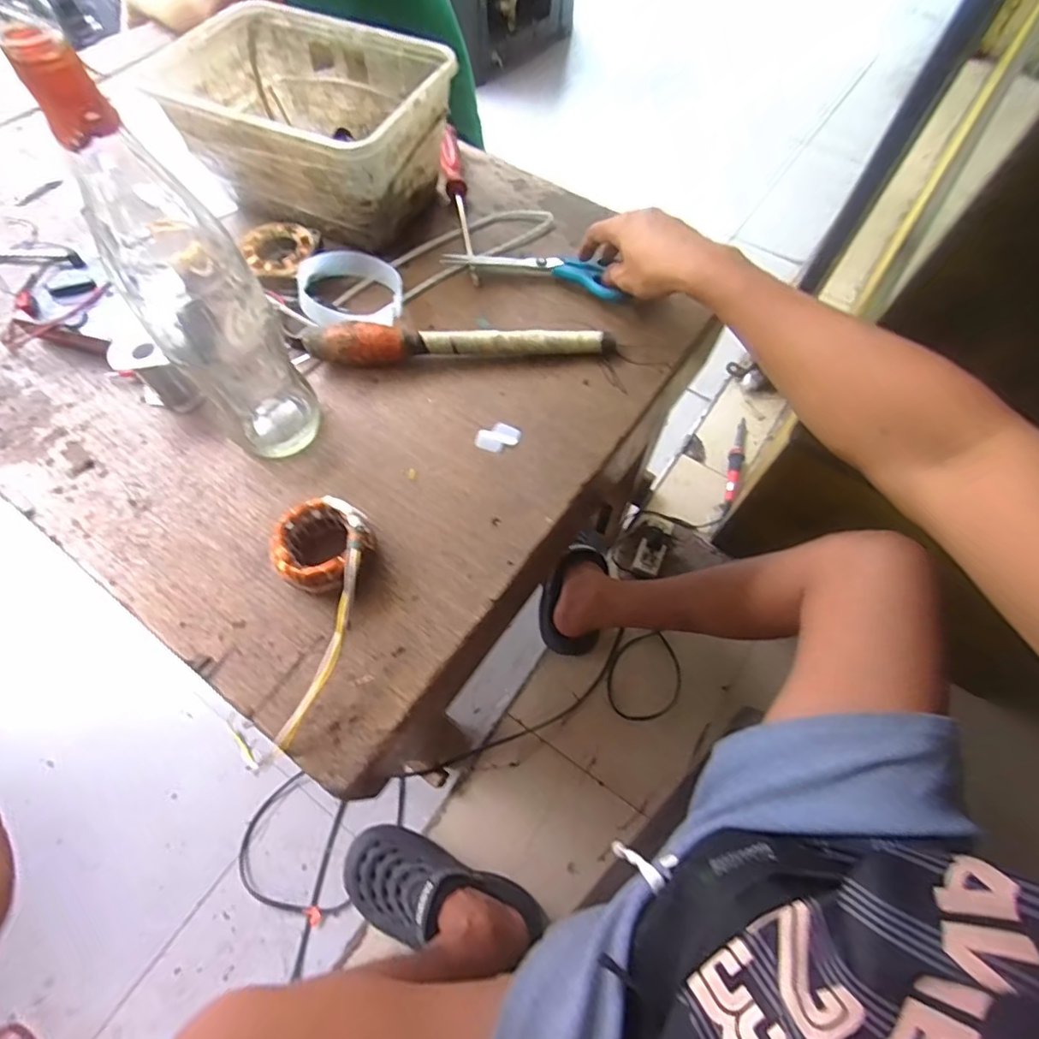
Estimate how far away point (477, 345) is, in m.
0.496
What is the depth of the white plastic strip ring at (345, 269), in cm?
53.6
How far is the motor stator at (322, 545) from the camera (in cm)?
41.3
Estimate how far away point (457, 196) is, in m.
0.588
